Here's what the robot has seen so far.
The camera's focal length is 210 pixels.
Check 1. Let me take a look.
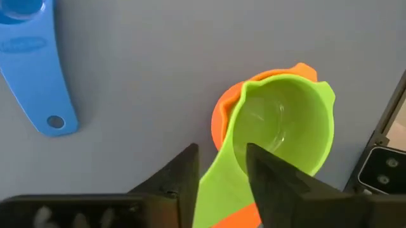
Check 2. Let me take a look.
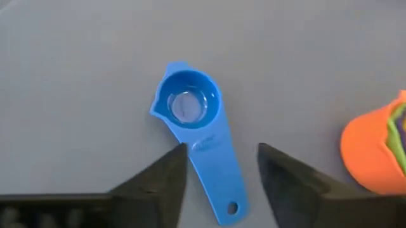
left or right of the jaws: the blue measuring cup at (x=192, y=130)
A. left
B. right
A
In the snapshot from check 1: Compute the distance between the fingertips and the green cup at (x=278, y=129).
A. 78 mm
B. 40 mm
A
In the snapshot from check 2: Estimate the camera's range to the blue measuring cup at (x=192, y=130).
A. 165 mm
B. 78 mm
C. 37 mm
A
